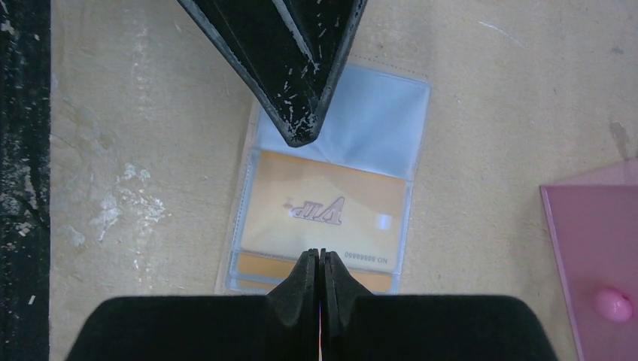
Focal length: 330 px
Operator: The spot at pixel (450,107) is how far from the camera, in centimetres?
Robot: 21.5cm
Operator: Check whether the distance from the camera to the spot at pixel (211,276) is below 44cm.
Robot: yes
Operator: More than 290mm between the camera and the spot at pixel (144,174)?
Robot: no
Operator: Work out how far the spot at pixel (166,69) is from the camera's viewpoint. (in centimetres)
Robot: 18.4cm
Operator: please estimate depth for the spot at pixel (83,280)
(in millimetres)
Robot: 176mm
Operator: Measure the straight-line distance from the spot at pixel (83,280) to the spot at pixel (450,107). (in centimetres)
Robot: 24.1cm
